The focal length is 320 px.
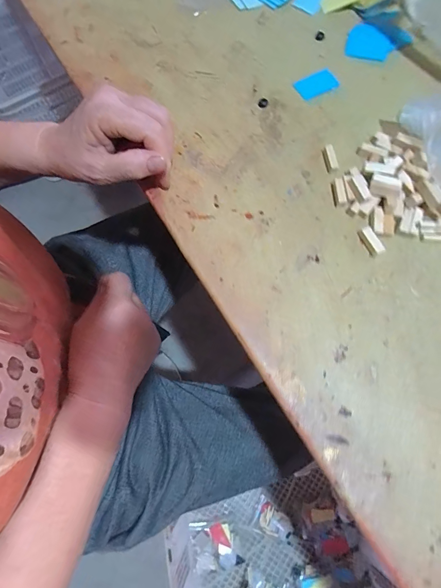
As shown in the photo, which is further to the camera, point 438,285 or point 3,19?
point 3,19

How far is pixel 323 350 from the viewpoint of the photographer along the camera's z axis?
250mm

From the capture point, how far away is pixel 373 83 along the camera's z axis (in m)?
0.344

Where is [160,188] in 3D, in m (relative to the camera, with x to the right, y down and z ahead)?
(-0.053, -0.094, 0.289)

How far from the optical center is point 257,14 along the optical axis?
1.216ft

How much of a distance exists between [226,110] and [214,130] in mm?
28

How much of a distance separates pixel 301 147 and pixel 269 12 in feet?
0.620

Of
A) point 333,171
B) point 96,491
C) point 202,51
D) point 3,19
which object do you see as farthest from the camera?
point 3,19

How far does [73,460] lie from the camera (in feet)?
0.785

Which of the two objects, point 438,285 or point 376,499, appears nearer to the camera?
point 376,499

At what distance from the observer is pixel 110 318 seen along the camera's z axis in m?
0.275

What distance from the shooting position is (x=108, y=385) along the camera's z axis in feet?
0.866

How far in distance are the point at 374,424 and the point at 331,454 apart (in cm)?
3.9

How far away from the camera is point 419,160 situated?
0.284m

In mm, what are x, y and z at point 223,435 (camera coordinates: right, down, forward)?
(4, 182, 417)

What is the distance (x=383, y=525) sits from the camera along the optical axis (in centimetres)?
21.2

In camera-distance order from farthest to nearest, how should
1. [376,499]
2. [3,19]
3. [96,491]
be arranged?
1. [3,19]
2. [96,491]
3. [376,499]

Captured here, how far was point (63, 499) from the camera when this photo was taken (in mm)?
230

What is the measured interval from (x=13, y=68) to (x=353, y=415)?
1554mm

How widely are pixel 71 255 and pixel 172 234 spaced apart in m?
0.217

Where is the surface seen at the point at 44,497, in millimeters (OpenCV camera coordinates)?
(-123, 142, 226)

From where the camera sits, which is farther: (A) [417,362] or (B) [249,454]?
(B) [249,454]

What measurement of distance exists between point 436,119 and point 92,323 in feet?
1.134
